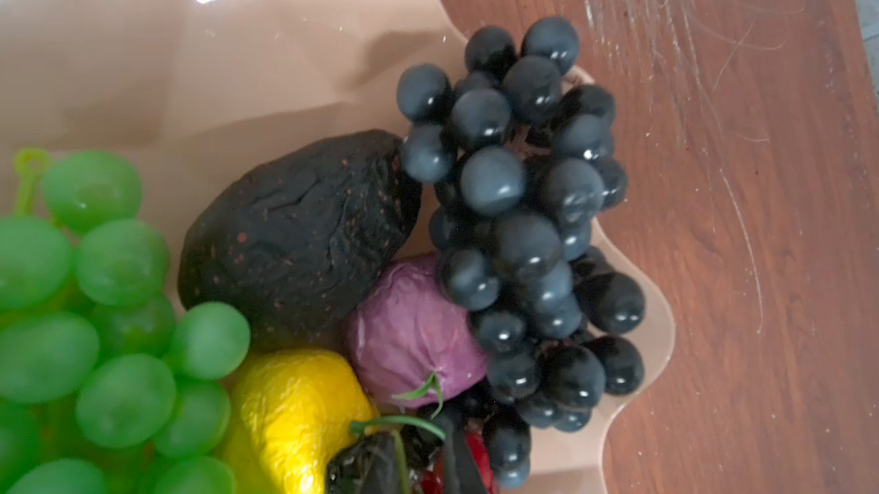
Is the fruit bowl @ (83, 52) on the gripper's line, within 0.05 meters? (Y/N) N
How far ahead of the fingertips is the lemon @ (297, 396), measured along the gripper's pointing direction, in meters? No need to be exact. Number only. 0.03
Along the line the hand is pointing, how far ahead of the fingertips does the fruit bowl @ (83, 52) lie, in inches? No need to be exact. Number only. 2
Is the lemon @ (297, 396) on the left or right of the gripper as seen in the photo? left
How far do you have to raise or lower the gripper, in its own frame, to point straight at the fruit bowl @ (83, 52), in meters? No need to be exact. 0.08 up
